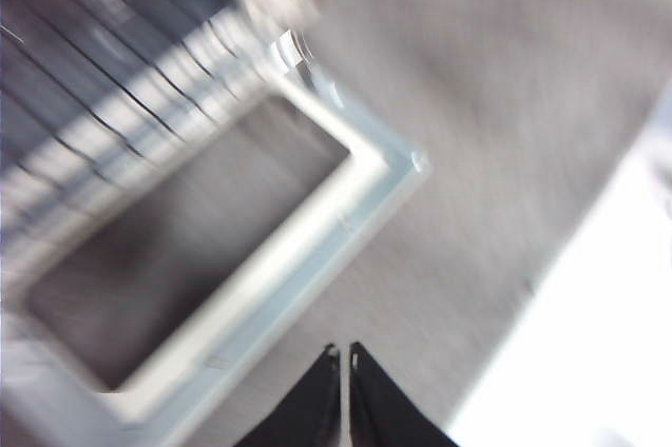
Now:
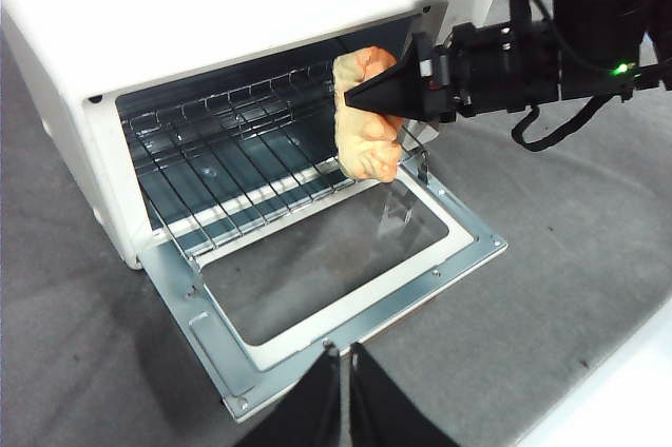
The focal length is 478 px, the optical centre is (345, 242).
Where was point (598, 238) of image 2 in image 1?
[531, 119]
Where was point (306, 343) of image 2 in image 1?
[184, 368]
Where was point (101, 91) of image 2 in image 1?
out of view
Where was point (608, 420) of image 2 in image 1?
[557, 347]
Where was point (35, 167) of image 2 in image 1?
out of view
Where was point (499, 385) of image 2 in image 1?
[436, 337]
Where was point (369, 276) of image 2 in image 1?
[261, 235]
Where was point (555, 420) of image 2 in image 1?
[502, 362]
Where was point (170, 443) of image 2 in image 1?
out of view
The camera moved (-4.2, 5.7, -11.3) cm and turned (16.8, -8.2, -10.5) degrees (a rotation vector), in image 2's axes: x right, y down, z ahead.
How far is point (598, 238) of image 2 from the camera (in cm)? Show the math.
Same point in image 1: (531, 119)
Lens distortion: small
With the camera's turn undone = (531, 119) rotated by (-16.8, 8.2, 10.5) degrees = (618, 302)
Shift in y = 302 − 238 = 64 px
Pixels from centre = 302 − 242 = 60 px
Depth = (focal length × move down − pixels from centre × move ahead) ÷ shift = (478 × 5.7 − 60 × (-11.3)) ÷ 64 = (2724.6 − (-678)) ÷ 64 = 3402.6 ÷ 64 = 53.2 cm
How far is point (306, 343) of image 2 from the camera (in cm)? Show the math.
Same point in image 1: (184, 368)
Lens distortion: small
With the camera's turn undone = (184, 368) rotated by (-16.8, 8.2, 10.5) degrees = (208, 496)
Shift in y = 496 − 343 = 153 px
Pixels from centre = 496 − 242 = 254 px
Depth = (focal length × move down − pixels from centre × move ahead) ÷ shift = (478 × 5.7 − 254 × (-11.3)) ÷ 153 = (2724.6 − (-2870.2)) ÷ 153 = 5594.8 ÷ 153 = 36.6 cm
